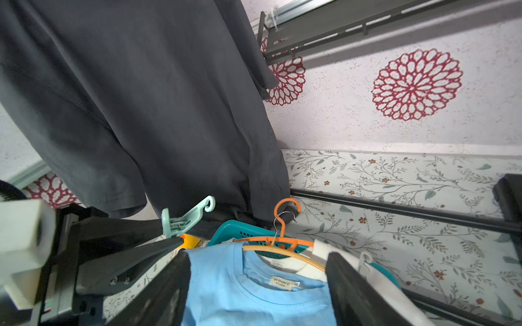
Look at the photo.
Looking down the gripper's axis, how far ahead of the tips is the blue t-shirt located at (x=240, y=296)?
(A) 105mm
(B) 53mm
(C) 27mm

(A) 105mm

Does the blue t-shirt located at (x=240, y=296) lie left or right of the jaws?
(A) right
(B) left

(B) left

